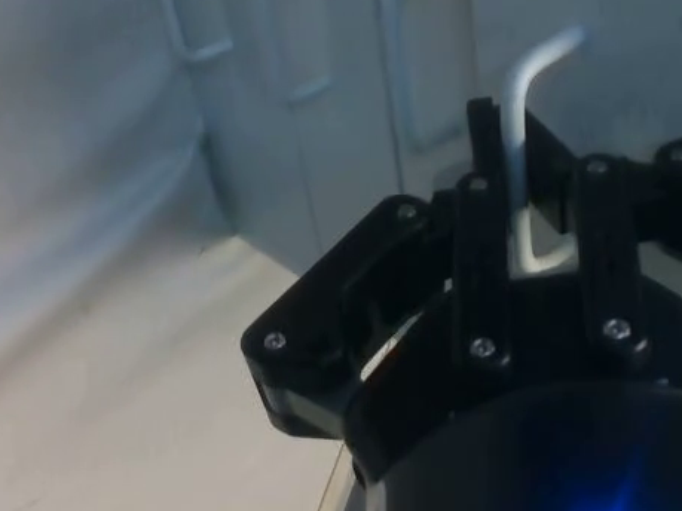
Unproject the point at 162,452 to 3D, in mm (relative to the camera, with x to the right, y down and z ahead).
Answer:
(-116, 128, 594)

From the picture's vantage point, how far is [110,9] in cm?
46.1

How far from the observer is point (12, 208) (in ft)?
1.532

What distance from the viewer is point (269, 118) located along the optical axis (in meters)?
0.455

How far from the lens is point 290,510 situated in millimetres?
704

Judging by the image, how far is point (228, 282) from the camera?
0.575 metres

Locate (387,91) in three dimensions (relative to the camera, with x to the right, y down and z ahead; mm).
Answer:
(18, -66, 361)

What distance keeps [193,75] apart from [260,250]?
11.1cm

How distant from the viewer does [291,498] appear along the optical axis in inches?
27.50

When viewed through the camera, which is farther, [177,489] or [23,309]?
[177,489]

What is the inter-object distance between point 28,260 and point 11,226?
0.84 inches

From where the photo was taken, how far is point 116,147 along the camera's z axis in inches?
19.30

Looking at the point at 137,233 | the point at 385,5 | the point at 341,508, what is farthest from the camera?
the point at 341,508

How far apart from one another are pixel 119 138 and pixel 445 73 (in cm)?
22.6

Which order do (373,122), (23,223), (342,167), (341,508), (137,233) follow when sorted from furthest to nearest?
(341,508)
(137,233)
(23,223)
(342,167)
(373,122)

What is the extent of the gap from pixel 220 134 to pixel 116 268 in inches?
3.74

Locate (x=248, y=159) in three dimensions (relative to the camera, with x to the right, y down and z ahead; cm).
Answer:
(-5.0, -5.2, 49.7)

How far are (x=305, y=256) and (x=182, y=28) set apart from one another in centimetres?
13.4

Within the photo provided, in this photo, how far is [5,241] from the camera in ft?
1.543

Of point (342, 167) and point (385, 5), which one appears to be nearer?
point (385, 5)

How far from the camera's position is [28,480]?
53.6 centimetres

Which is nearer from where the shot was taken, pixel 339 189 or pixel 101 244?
pixel 339 189

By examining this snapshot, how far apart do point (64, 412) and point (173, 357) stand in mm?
71
